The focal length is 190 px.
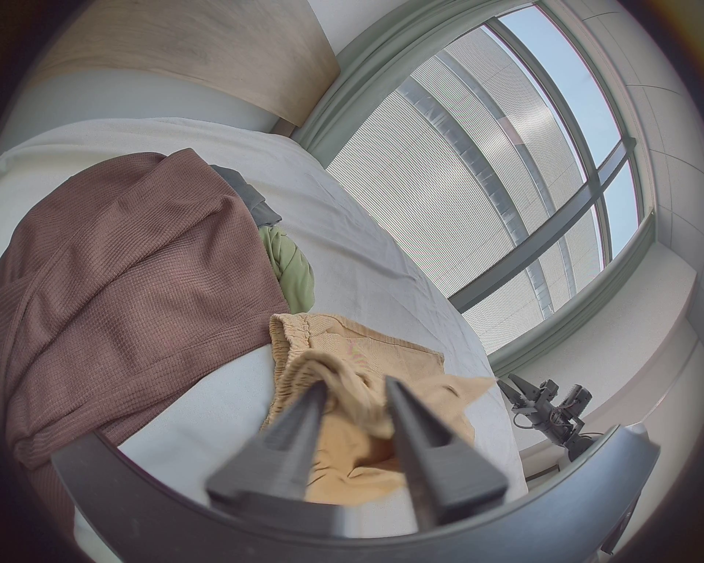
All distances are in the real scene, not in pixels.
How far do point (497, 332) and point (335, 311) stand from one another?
1.720m

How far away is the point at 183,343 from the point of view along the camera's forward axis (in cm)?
9.7

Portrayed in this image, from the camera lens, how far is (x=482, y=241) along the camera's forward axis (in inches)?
45.38

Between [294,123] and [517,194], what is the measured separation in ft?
4.678

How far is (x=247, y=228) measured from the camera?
0.179 metres

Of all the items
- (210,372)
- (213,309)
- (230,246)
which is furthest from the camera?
(230,246)

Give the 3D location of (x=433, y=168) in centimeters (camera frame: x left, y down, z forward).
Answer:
(-48.4, -67.3, 97.1)

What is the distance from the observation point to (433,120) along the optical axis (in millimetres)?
835

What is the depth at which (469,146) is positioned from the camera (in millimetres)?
872

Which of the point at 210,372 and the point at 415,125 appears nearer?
the point at 210,372

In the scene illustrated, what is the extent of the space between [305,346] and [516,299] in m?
1.713

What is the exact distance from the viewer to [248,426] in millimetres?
104

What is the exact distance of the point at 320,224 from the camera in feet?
1.464

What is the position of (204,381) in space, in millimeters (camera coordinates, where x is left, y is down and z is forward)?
(97, 65, 95)

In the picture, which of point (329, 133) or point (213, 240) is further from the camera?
point (329, 133)

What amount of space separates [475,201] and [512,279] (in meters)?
0.650

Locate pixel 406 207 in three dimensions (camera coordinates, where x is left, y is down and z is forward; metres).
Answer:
(-0.336, -0.465, 1.106)

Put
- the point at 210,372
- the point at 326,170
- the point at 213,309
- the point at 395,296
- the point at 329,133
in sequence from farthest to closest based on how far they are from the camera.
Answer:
1. the point at 326,170
2. the point at 329,133
3. the point at 395,296
4. the point at 213,309
5. the point at 210,372

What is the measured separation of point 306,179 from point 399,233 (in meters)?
0.757

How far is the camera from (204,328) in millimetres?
115

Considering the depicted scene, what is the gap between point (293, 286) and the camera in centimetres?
21.4

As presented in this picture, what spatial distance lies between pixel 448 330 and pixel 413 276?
28.8 centimetres

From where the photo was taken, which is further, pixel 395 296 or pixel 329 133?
pixel 329 133
